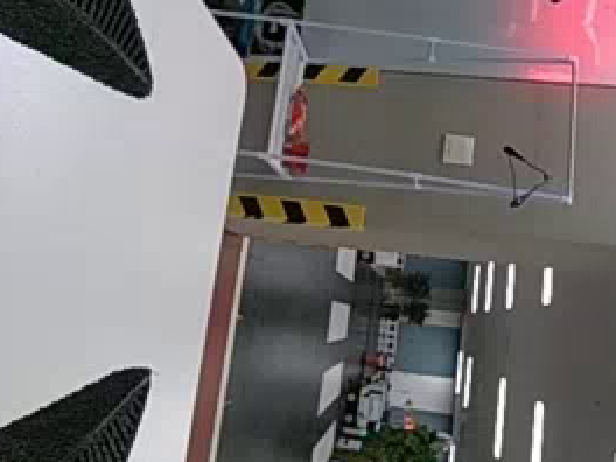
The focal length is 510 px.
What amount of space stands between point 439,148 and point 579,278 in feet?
11.92

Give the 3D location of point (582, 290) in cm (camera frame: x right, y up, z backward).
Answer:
(272.1, -59.2, -476.0)

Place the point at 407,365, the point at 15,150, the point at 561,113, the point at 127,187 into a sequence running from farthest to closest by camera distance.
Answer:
the point at 407,365 → the point at 561,113 → the point at 127,187 → the point at 15,150

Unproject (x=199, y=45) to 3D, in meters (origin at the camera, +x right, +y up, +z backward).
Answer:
(-0.105, 0.182, -0.508)

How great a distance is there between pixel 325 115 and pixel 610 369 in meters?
3.37

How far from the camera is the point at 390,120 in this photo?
7.050 feet

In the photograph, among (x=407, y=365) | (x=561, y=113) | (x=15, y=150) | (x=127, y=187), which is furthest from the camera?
(x=407, y=365)

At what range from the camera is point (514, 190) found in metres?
1.77

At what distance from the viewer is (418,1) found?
224.4 centimetres

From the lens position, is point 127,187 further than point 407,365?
No

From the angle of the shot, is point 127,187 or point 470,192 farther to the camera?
point 470,192

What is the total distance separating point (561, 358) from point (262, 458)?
333.5 cm

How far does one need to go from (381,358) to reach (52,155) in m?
12.06

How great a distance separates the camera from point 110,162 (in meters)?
0.40

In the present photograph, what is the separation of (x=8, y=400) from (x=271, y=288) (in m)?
3.57

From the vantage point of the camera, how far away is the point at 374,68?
2206 millimetres

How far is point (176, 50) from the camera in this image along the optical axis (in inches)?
18.40

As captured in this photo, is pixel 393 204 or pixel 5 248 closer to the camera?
pixel 5 248

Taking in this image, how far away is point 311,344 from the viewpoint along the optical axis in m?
5.53

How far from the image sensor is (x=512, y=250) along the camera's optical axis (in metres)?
2.29

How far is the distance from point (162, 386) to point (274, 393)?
3.92 metres

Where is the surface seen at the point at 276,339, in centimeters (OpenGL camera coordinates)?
(-24.2, -87.3, -411.2)

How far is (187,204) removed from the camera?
0.52m
